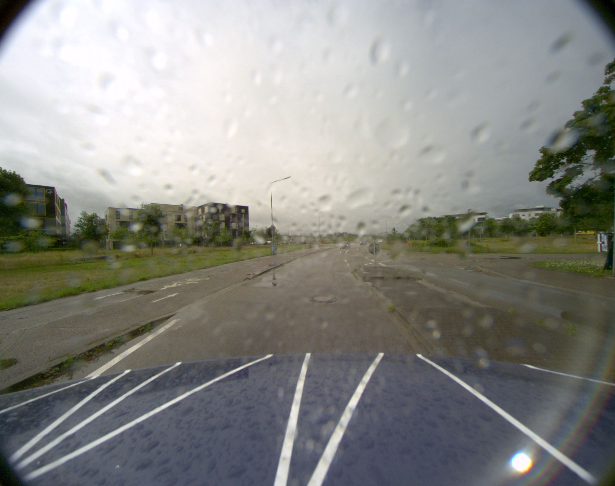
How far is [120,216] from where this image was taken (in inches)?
2648

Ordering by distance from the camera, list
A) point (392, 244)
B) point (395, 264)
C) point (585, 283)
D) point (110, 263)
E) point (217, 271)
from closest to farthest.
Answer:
point (585, 283) < point (217, 271) < point (395, 264) < point (110, 263) < point (392, 244)

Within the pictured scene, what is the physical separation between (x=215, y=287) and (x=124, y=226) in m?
66.8

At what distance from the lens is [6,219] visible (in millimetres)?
14427

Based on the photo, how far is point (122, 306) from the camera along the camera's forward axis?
5.60m

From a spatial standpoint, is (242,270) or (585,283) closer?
(585,283)

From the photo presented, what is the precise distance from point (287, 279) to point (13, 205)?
2032cm

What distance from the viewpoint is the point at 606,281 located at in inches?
272

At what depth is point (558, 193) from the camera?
1234cm

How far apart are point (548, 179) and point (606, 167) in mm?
2013

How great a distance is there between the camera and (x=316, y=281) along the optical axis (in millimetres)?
8858

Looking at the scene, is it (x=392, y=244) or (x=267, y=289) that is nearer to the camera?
(x=267, y=289)

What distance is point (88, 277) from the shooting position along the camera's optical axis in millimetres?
10825

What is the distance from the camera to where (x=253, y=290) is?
7.54 m

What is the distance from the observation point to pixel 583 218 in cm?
1233

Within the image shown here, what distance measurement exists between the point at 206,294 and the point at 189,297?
0.59 meters

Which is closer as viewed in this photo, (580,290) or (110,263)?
(580,290)

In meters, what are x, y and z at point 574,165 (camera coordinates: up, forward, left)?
(4.40, 11.99, -14.76)

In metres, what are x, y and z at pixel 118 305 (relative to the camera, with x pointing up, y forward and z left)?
(-1.58, 5.71, 5.03)

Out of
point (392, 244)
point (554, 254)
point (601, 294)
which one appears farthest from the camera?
point (392, 244)

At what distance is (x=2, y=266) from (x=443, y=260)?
32.5m

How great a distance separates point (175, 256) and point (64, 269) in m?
11.6

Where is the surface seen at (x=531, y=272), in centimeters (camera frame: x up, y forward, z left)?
(-117, 938, -969)
